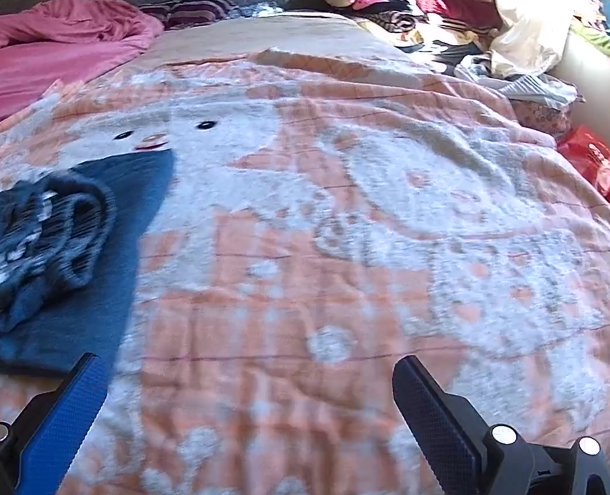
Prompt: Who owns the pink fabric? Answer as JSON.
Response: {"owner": null, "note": "can't tell from the photo"}

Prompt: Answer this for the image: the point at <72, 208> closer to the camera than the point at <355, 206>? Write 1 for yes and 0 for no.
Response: 1

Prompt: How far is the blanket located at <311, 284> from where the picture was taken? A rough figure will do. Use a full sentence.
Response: In camera coordinates, the blanket located at <311, 284> has a depth of 0.22m.

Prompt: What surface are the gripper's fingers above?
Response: A patterned orange and white blanket

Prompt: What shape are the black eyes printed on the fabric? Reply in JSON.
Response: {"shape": "oval"}

